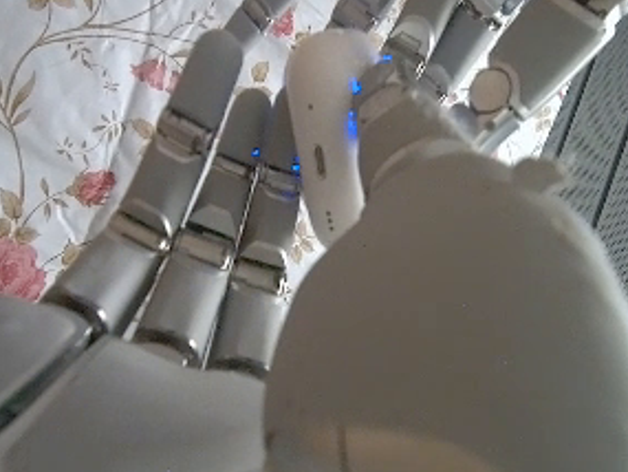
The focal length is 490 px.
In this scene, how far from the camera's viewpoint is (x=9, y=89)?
0.447 metres

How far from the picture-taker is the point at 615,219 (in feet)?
4.621

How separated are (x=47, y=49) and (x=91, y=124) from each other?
7.2 centimetres

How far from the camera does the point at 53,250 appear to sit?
1.598 feet

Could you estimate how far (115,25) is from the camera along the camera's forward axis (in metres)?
0.489

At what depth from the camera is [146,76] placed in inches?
20.14

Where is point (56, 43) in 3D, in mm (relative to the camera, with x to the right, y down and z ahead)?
(-248, -170, 464)

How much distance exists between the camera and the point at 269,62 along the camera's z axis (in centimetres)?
57.6

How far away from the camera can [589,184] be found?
151.0 cm

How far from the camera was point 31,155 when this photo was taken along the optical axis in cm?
46.6

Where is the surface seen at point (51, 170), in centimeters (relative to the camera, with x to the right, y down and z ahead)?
(-26.3, -5.9, 47.8)

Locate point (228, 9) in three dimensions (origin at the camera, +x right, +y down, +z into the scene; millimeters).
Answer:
(-96, -228, 543)

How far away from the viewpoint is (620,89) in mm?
1558

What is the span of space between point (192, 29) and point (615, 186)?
134.7 cm
